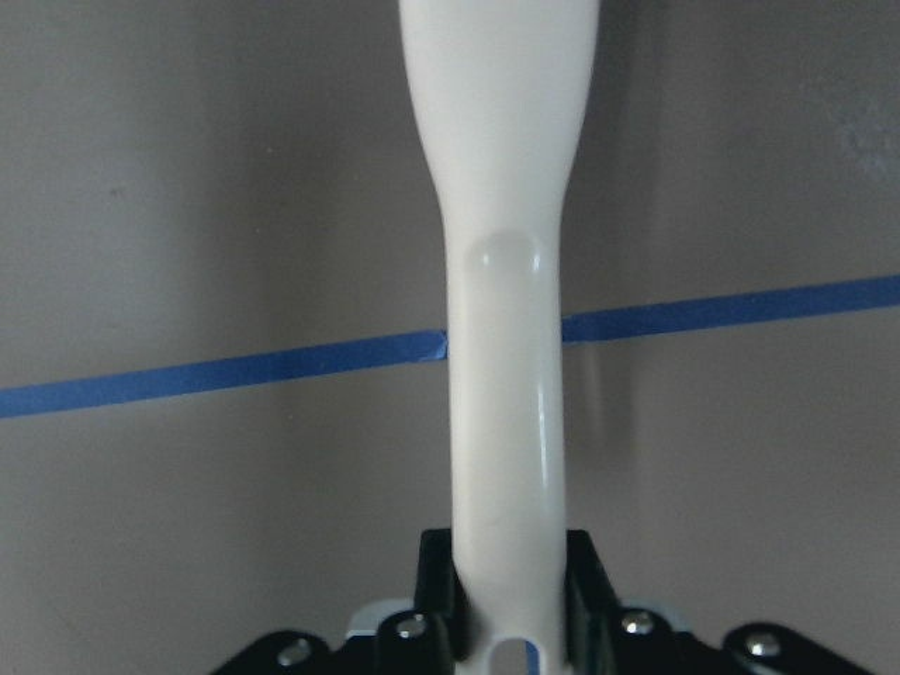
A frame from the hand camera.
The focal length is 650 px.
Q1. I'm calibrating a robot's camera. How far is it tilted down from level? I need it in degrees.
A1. 70 degrees.

